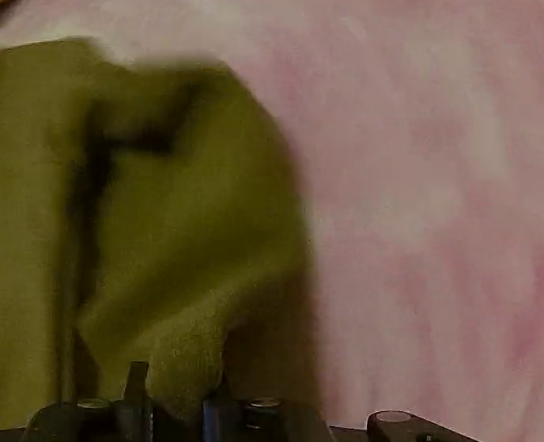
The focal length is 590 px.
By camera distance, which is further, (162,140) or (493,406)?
(162,140)

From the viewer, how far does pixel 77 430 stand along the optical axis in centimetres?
8.2

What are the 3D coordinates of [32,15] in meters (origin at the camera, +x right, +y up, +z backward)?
(-0.138, 0.124, -0.318)

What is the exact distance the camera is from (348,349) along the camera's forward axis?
0.146 m

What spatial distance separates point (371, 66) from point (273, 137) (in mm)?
41

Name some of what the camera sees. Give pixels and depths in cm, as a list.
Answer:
- green cloth (185, 360): 13.1 cm

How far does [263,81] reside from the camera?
202mm

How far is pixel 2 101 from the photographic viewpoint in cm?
24.2

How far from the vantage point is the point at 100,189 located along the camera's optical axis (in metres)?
0.197

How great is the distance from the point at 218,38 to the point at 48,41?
0.373 feet

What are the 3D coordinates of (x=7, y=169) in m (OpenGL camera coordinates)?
(-0.102, 0.021, -0.213)

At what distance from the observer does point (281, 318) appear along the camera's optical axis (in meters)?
0.154

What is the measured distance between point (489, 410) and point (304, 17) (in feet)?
0.499

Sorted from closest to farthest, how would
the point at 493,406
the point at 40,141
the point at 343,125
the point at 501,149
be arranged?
the point at 493,406 → the point at 501,149 → the point at 343,125 → the point at 40,141

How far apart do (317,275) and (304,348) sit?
20mm

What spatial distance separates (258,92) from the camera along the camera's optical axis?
0.650 ft

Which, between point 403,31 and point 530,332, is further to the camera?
point 403,31

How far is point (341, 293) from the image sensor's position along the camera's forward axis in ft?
0.506
